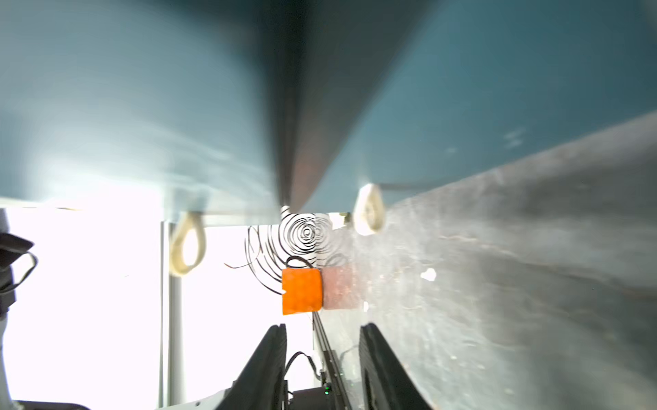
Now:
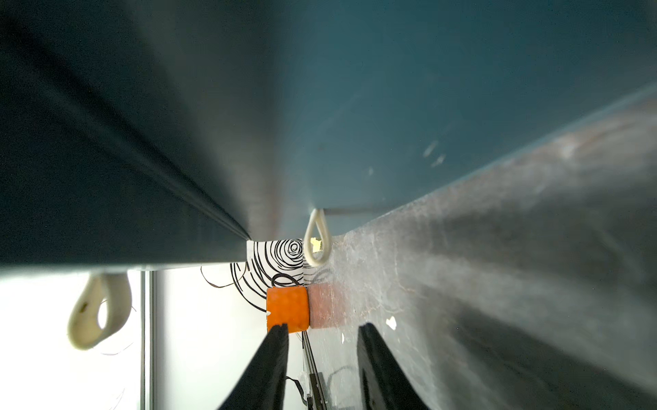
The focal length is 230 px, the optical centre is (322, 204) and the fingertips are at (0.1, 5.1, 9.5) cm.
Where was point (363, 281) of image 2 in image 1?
[395, 244]
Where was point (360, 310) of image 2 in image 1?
[389, 273]
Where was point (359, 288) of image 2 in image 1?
[390, 252]
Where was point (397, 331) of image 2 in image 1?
[435, 281]
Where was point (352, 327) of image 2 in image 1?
[378, 293]
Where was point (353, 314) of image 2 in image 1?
[380, 279]
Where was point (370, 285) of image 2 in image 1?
[403, 245]
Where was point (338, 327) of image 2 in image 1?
[361, 297]
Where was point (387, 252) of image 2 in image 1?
[427, 209]
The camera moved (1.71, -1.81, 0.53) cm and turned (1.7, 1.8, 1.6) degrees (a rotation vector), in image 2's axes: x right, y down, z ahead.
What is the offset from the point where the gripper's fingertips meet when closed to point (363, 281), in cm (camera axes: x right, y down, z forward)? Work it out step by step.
Match in image 1: (395, 244)
Lens distortion: small
Corrected for the turn = (395, 244) rotated by (-1.7, -1.8, -1.6) degrees = (389, 249)
Disparity in y = 249 - 281 = -32 px
Pixels from centre = 249 - 204 = 45 px
Depth = (focal length × move down - pixels from centre × move ahead) / disparity = (230 × (-1.81) - 45 × 0.53) / (-32) = (-416.3 - 23.85) / (-32) = -440.15 / (-32) = 13.8 cm
Right of the camera ≈ 2.5 cm
Down from the camera ≈ 4.4 cm
From the fingertips = (right, down, depth) - fingertips = (2.5, 4.4, 13.8) - (0.1, 5.1, 9.5) = (2.4, -0.7, 4.3) cm
Is that point where the fingertips would close? no
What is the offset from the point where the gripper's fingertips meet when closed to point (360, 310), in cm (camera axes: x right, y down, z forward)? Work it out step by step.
Match in image 1: (389, 273)
Lens distortion: small, but non-square pixels can throw off triangulation
Depth by eye ≈ 15.1 cm
Right of the camera ≈ 2.5 cm
Down from the camera ≈ 6.5 cm
From the fingertips = (right, down, depth) - fingertips = (2.5, 6.5, 15.1) - (0.1, 5.1, 9.5) = (2.4, 1.4, 5.6) cm
Is that point where the fingertips would close? no
